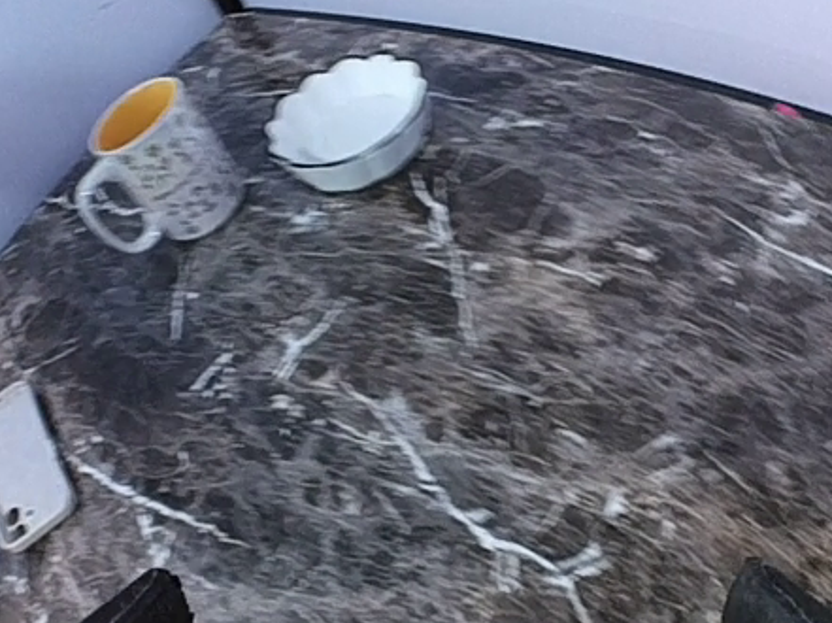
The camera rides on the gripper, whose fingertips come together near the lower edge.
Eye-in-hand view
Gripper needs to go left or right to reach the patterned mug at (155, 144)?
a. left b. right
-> a
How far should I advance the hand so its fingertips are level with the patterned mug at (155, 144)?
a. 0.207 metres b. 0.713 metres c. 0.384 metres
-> c
